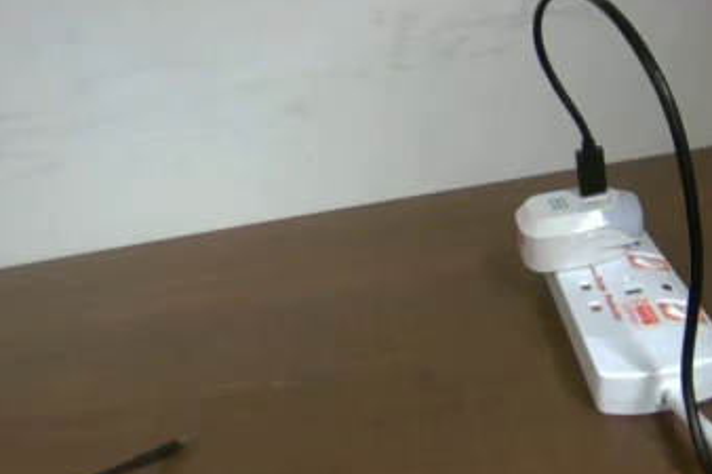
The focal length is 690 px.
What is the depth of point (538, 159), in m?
0.58
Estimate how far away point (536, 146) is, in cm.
58.0
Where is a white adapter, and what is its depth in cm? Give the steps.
Pixel: (580, 228)
Edges: (520, 237), (640, 217)
Apparent size = √((640 − 520)² + (237 − 217)²) = 122 px
True size ≈ 7.0 cm
Distance = focal length × true size / apparent size = 690 × 7.0 / 122 = 39.6 cm
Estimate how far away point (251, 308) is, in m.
0.51
